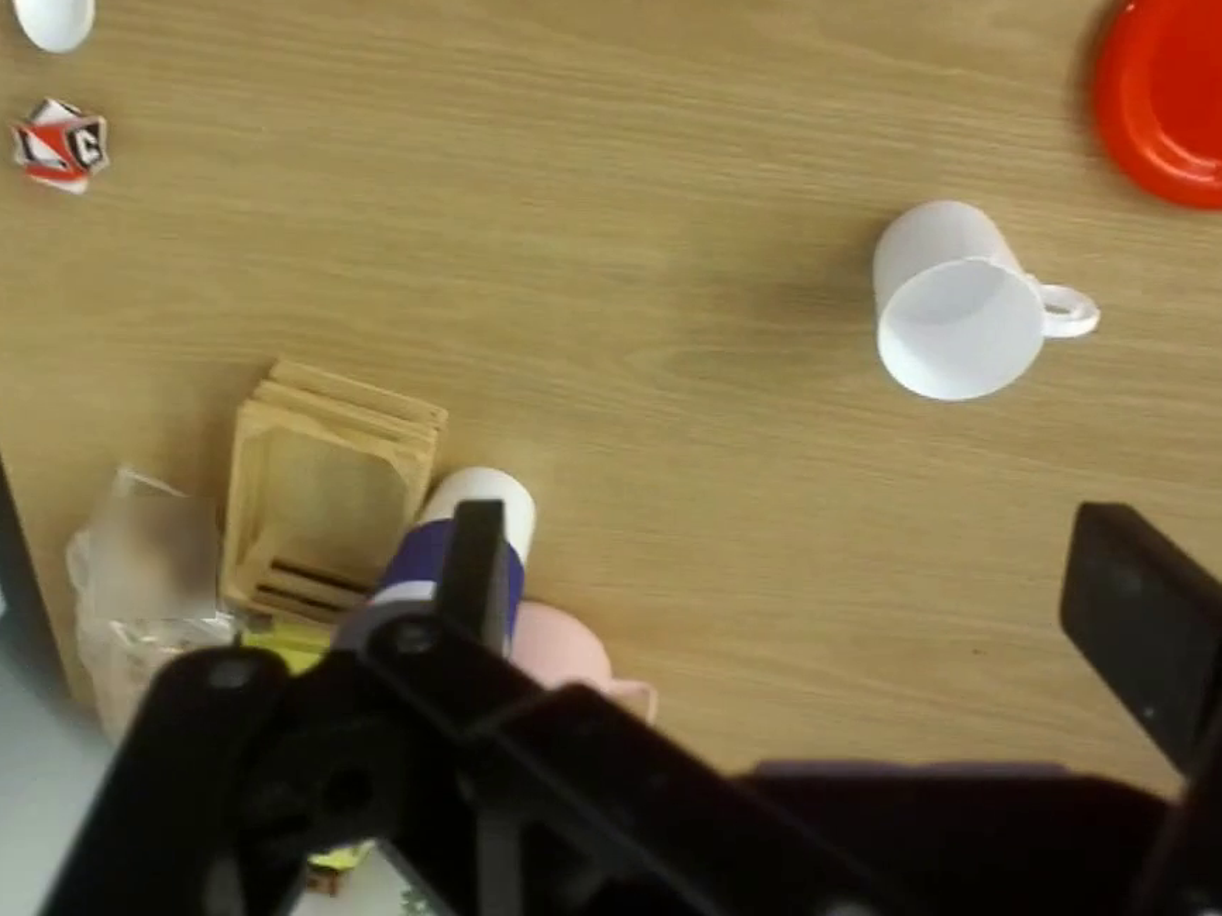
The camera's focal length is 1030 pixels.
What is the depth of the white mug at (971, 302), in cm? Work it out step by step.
True size ≈ 7.7 cm
Endpoints: (905, 385), (1011, 252)
Size in the image = sqrt((1011 - 905)^2 + (385 - 252)^2) = 170 px
Depth = focal length * true size / size in the image = 1030 * 7.7 / 170 = 46.7 cm
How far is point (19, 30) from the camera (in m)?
0.557
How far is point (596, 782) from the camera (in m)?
0.085
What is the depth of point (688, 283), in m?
0.576
